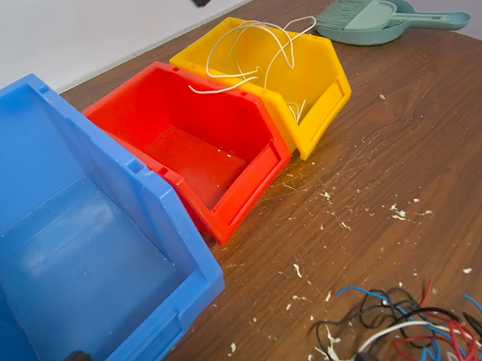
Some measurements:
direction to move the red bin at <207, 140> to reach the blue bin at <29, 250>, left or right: left
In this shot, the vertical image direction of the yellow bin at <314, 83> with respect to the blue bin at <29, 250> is up.
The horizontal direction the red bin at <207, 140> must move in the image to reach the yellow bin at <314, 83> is right.
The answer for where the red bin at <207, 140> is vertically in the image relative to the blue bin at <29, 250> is up.
